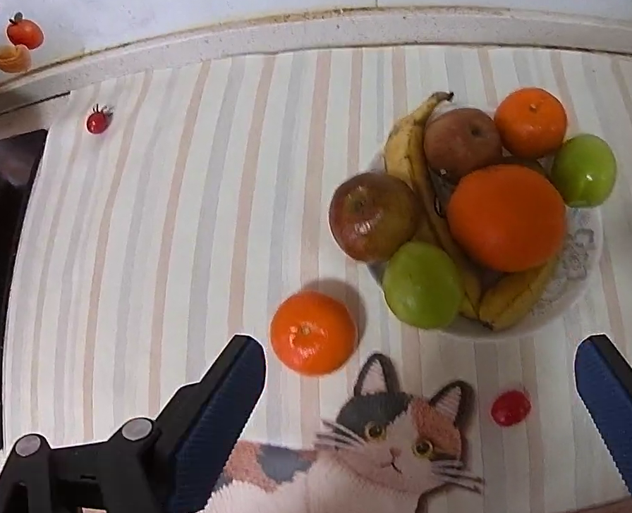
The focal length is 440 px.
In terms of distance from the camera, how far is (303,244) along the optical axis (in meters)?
0.378

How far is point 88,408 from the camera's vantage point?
366 mm

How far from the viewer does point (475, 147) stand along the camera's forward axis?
0.968ft

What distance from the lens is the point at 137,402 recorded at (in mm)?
360

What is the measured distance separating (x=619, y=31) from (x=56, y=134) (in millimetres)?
712

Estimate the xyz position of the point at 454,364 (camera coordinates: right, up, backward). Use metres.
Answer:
(0.107, -0.088, -0.323)

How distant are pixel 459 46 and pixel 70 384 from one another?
1.797 ft

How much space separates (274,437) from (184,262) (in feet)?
0.572

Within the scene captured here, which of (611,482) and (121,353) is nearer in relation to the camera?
(611,482)

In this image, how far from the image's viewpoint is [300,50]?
1.479 feet

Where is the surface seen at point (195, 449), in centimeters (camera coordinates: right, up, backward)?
(-2.7, -4.0, -8.3)

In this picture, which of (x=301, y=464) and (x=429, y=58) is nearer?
(x=301, y=464)

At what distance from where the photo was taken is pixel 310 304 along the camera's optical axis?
312mm

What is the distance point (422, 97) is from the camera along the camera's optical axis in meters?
0.406

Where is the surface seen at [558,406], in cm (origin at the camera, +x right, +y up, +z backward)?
(18.9, -12.8, -29.5)

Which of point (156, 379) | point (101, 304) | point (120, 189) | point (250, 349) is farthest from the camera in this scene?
point (120, 189)

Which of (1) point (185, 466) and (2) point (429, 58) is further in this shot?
(2) point (429, 58)

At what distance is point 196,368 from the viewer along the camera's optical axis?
36.1 cm

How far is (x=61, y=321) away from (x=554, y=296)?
1.546 feet

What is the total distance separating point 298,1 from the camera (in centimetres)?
39.9

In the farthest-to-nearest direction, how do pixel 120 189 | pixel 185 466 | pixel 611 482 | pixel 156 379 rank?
pixel 120 189 > pixel 156 379 > pixel 611 482 > pixel 185 466

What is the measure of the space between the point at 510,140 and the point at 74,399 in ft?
1.549

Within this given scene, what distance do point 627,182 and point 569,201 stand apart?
0.120m
